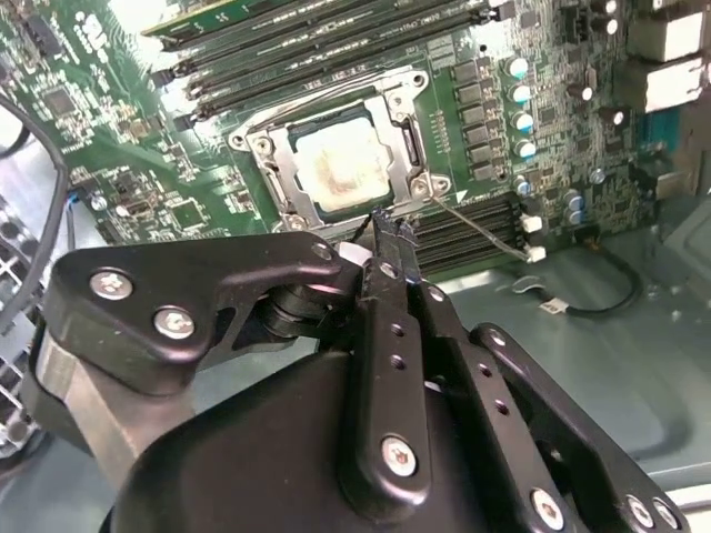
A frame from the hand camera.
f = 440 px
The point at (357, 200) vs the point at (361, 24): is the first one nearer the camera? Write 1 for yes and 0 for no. 0
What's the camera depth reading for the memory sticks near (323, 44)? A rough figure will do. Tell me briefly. The depth of the memory sticks near (323, 44) is 0.20 m.
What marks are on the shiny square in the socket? It has uneven brownish smudges on its pale surface.
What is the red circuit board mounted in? The circuit board is green, in a metal case.
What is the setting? It is the inside of an open metal computer chassis, with electronics and cables around.
